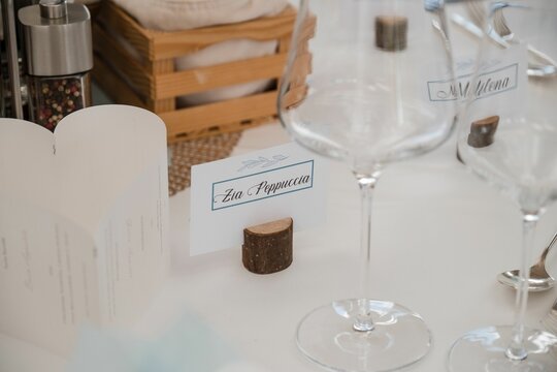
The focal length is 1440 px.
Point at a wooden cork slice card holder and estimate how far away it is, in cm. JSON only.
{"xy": [267, 246], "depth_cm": 91.9}
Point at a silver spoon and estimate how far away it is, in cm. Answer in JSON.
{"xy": [535, 274], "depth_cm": 91.6}
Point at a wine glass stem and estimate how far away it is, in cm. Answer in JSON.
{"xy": [365, 252], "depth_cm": 84.2}
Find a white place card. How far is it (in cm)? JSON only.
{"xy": [255, 194], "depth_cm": 92.2}
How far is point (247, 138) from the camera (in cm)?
113.3
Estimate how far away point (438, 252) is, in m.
0.952
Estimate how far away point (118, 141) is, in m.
0.890
